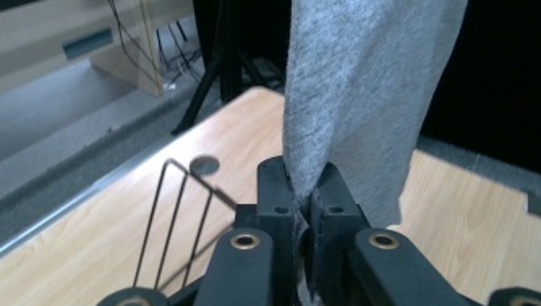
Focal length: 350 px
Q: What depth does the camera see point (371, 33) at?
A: 9.3cm from the camera.
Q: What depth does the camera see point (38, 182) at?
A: 130.1cm from the camera.
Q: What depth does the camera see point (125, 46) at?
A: 159.5cm from the camera.
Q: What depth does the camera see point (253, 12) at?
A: 166.6cm from the camera.
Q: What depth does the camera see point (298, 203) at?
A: 9.4cm from the camera.
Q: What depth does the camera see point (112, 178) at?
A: 133.1cm from the camera.
